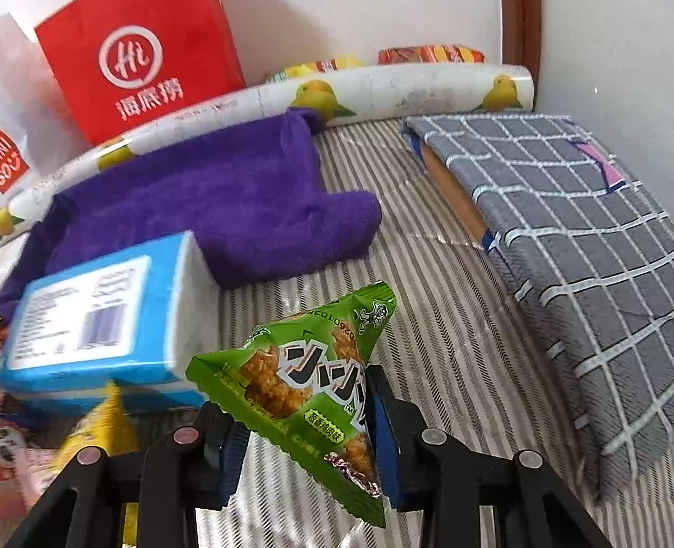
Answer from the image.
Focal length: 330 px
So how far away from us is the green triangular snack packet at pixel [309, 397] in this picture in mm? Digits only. 86
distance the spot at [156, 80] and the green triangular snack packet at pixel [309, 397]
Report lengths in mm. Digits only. 410
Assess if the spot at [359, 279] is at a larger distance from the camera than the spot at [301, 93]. Nope
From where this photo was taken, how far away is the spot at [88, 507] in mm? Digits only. 40
